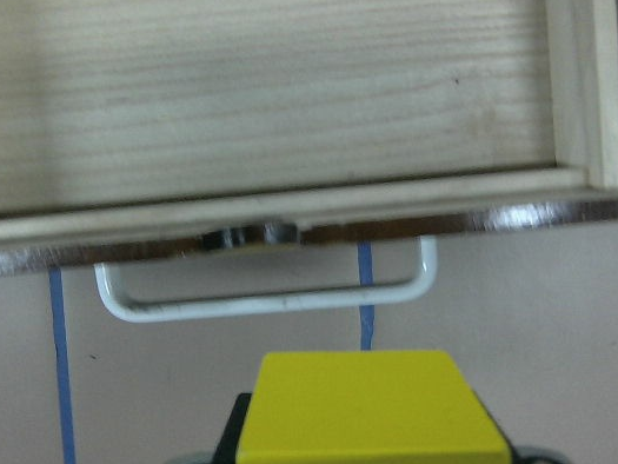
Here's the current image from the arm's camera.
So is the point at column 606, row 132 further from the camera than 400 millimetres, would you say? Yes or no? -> no
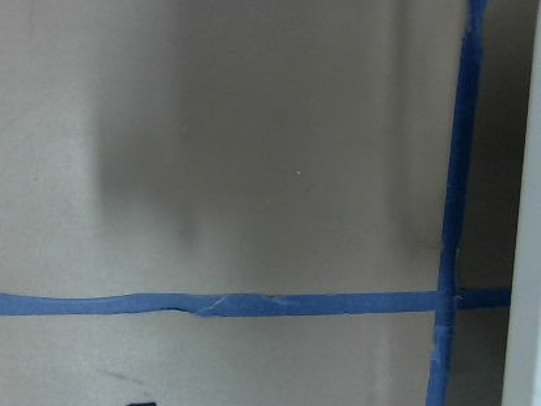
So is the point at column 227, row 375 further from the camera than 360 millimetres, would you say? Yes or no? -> no
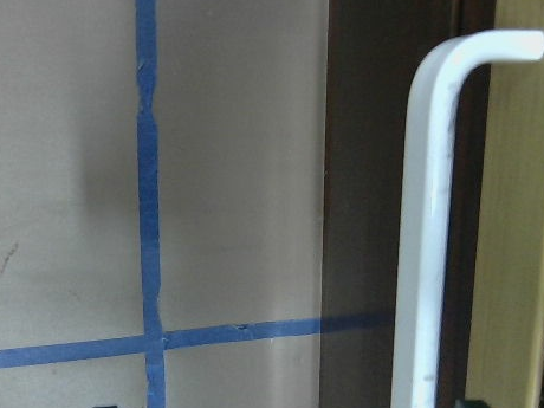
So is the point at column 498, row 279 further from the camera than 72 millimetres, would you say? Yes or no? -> yes
